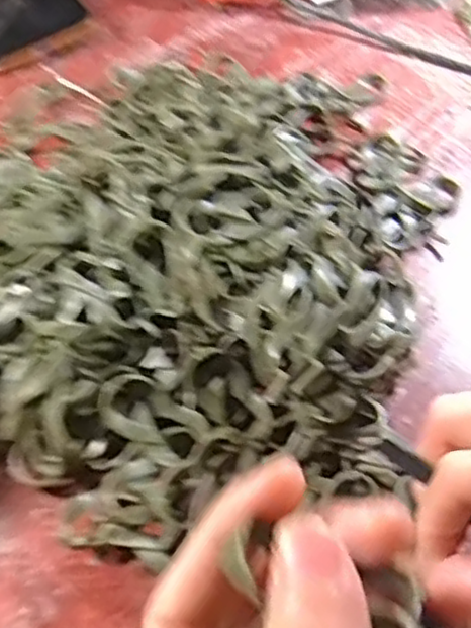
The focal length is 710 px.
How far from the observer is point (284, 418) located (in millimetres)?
291

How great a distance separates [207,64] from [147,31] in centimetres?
6.3

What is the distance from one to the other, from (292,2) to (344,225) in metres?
0.21

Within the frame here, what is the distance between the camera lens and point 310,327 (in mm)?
264

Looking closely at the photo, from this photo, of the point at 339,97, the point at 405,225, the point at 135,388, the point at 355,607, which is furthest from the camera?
the point at 339,97

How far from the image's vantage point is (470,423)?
0.23 metres

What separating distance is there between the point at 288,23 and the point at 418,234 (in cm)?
20.5

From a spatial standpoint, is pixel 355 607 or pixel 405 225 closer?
pixel 355 607

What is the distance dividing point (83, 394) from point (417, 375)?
140 millimetres

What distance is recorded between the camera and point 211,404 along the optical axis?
0.970 ft

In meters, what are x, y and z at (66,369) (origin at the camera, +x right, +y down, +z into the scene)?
(-0.063, 0.019, 0.291)

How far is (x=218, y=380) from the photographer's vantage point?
29.8 cm

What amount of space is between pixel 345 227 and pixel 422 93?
0.14 meters

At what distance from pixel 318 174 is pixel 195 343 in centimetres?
10.8

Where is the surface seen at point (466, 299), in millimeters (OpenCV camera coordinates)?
(112, -7, 333)

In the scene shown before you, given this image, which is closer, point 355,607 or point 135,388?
point 355,607

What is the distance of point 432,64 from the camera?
0.43m

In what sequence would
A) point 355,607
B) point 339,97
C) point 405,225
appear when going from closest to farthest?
point 355,607
point 405,225
point 339,97

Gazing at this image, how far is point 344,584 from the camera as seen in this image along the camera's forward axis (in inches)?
5.53

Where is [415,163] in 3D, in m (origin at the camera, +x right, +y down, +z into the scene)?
(0.101, -0.085, 0.381)

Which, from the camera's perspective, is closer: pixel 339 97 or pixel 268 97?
pixel 268 97

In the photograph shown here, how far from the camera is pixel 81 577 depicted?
11.12 inches

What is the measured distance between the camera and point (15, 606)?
0.28 meters
